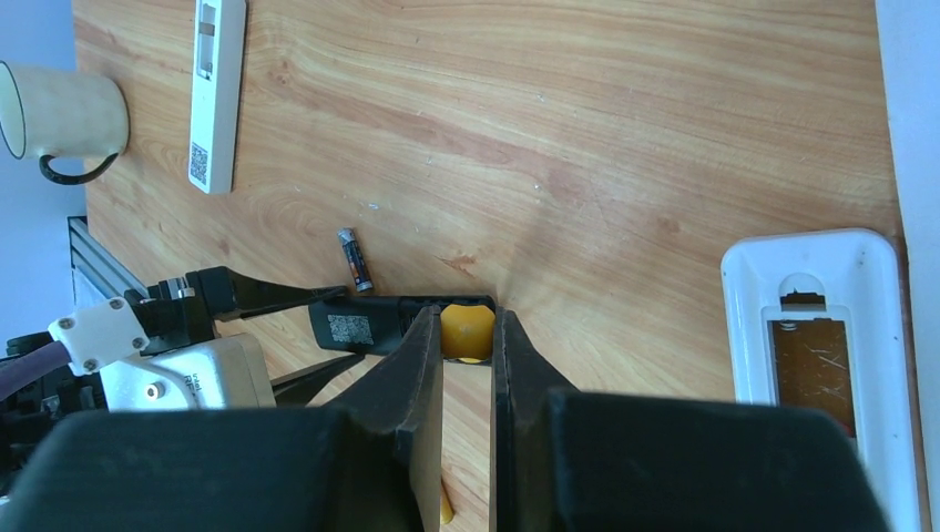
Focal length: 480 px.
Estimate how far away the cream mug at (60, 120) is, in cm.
47.6
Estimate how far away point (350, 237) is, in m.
0.31
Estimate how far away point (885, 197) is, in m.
0.15
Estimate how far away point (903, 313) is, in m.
0.15
